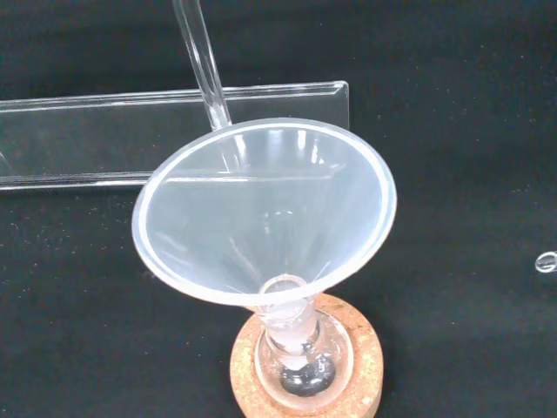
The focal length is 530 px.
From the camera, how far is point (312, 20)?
1.651ft

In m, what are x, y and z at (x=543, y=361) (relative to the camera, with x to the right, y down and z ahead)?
(0.139, 0.081, 0.285)

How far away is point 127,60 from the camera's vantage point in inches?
19.77

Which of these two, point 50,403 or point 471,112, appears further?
point 471,112

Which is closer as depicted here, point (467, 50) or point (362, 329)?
point (362, 329)

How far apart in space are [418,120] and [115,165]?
236 millimetres

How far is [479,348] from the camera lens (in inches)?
11.57

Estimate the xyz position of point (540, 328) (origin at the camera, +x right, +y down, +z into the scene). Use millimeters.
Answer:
(143, 66, 296)

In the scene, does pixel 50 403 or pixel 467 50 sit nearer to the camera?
pixel 50 403

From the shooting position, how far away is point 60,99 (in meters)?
0.474

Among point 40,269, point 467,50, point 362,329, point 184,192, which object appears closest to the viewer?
point 184,192

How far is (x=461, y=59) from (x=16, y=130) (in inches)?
14.89

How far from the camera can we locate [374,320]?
31.2 centimetres

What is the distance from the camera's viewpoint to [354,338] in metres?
0.289

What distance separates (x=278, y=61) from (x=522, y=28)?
0.209 metres

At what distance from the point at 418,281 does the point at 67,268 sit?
23.2 cm

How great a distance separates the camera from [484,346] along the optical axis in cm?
29.4

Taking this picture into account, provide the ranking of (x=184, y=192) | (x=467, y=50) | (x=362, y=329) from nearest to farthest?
(x=184, y=192)
(x=362, y=329)
(x=467, y=50)

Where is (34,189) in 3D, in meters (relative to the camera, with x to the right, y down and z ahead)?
(-0.190, -0.016, 0.413)

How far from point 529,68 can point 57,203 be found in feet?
1.245

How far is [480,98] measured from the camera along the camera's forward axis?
0.411 m

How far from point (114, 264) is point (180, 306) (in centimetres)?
6.1

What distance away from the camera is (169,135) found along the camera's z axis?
430 mm
